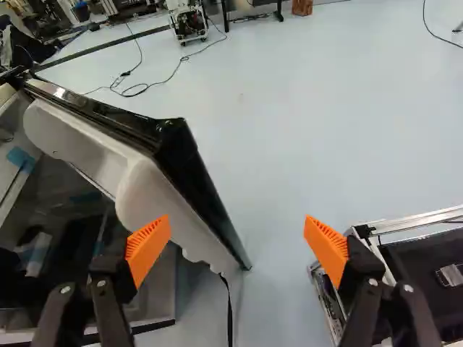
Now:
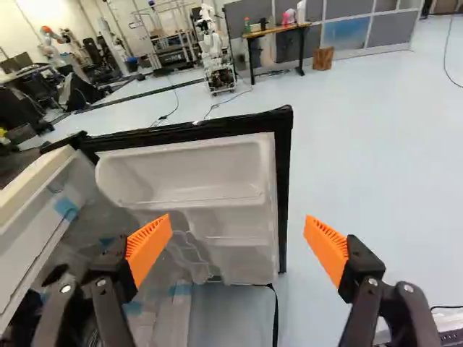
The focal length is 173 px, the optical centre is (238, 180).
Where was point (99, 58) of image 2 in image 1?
[41, 6]
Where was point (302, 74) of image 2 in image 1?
[281, 19]
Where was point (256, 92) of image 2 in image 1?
[230, 41]
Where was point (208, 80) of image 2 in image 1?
[175, 26]
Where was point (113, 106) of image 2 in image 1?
[65, 64]
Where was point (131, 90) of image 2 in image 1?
[84, 42]
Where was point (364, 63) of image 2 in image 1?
[345, 9]
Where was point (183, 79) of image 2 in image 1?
[145, 26]
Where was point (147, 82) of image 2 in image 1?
[102, 32]
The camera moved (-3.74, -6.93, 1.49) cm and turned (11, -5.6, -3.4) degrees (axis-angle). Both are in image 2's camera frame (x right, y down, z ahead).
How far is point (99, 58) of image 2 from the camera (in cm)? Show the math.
Match in image 1: (41, 6)
Lens distortion: too large to triangulate
Depth by eye ~ 550.2 cm
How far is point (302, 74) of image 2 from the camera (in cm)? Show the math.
Match in image 1: (281, 19)
Lens distortion: small
Without the rotation = (281, 19) rotated by (-11, 5.6, 3.4) degrees = (300, 71)
Shift in y = 71 - 74 = -3 px, too small to triangulate
Depth by eye ~ 303.8 cm
